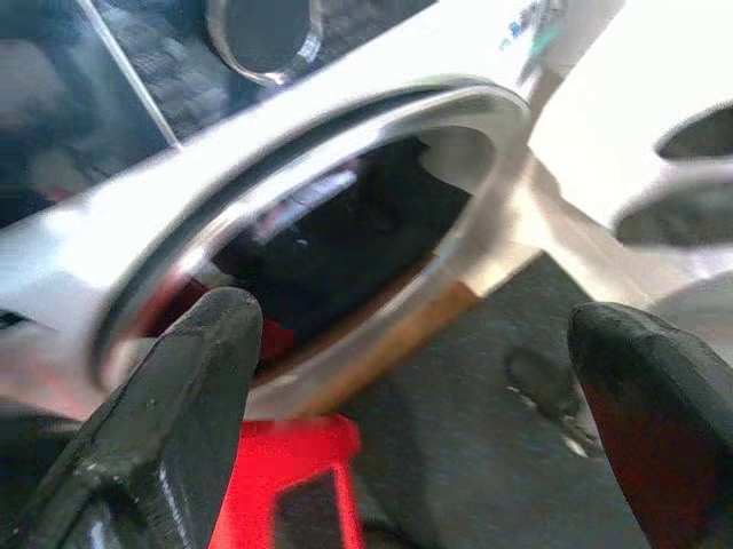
Input: From this vantage point, how far off is point (x=81, y=173)?
a: 180 mm
b: 318 mm
Output: a: 180 mm
Input: Is point (x=85, y=271) or is point (x=129, y=122) the farther one from the camera?
a: point (x=129, y=122)
b: point (x=85, y=271)
Output: b: point (x=85, y=271)
Input: depth from camera for point (x=369, y=133)
a: 379 mm
b: 268 mm
Output: b: 268 mm
Input: Nearer to camera: point (x=283, y=170), or point (x=107, y=129)?
a: point (x=107, y=129)
b: point (x=283, y=170)
Output: a: point (x=107, y=129)
Input: Compute the depth of point (x=417, y=336) in camera coordinates.
a: 865 mm
b: 472 mm
c: 258 mm
d: 141 mm
Output: a: 865 mm
Input: Determine the distance from point (x=85, y=271) to point (x=129, y=122).
a: 224 mm
b: 111 mm
c: 78 mm
d: 157 mm
Output: c: 78 mm
